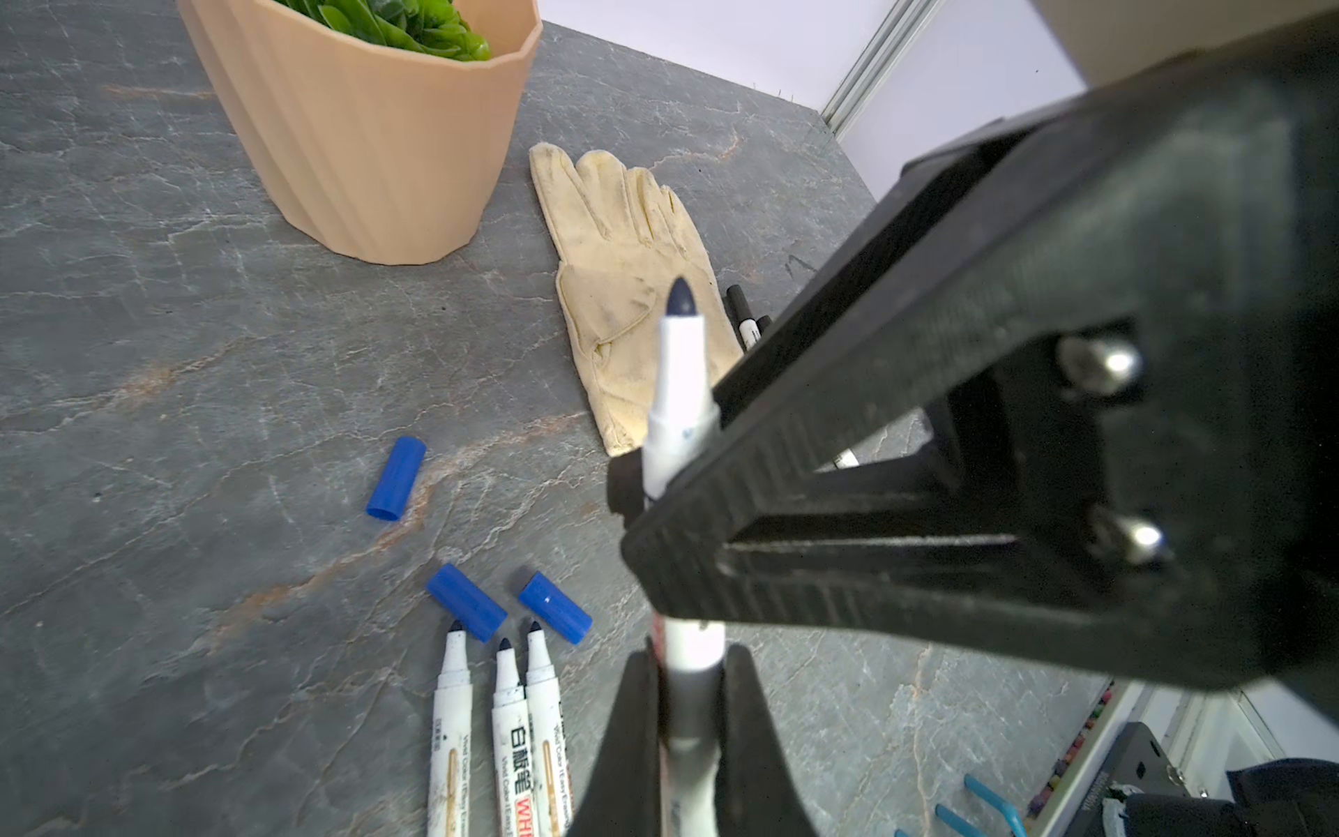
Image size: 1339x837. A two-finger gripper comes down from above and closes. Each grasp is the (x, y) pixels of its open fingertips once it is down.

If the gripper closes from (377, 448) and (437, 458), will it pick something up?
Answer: Yes

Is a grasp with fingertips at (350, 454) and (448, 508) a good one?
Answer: Yes

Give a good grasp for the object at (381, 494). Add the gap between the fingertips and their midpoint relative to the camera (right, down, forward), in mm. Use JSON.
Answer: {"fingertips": [[355, 472], [439, 490]], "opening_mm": 35, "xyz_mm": [-128, 30, 215]}

